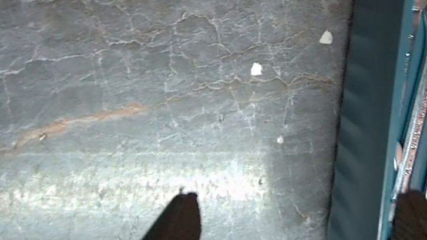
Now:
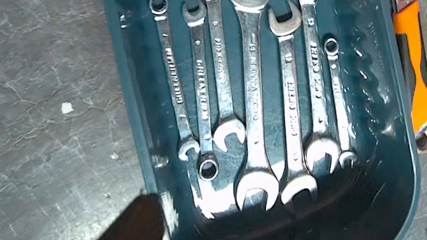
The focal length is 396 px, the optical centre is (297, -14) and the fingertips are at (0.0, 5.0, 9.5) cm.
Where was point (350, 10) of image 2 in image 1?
out of view
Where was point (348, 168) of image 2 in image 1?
out of view
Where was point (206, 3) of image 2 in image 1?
[413, 12]
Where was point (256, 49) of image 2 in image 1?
out of view
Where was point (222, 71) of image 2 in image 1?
[405, 87]
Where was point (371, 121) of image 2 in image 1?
out of view
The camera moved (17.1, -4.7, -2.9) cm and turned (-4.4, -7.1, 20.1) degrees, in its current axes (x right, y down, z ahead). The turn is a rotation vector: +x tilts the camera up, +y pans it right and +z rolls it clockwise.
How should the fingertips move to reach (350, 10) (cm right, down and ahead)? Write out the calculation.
In image 1: out of view, so can't triangulate
Estimated depth: about 30.1 cm
Right of the camera = (x - centre x) * depth / focal length = (350 - 297) * 30.1 / 396 = 4.0 cm
Down from the camera = (y - centre y) * depth / focal length = (10 - (-14)) * 30.1 / 396 = 1.8 cm
Offset = (right, down, depth) - fingertips = (4.0, 1.8, 30.1) - (0.0, 5.0, 9.5) = (4.0, -3.2, 20.6) cm
Between the fingers? no
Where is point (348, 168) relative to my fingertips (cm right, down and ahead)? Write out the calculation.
In image 1: out of view, so can't triangulate
Estimated depth: about 31.8 cm
Right of the camera: about 4.1 cm
Down from the camera: about 13.7 cm
Offset = (right, down, depth) - fingertips = (4.1, 13.7, 31.8) - (0.0, 5.0, 9.5) = (4.1, 8.7, 22.3) cm
Between the fingers? no
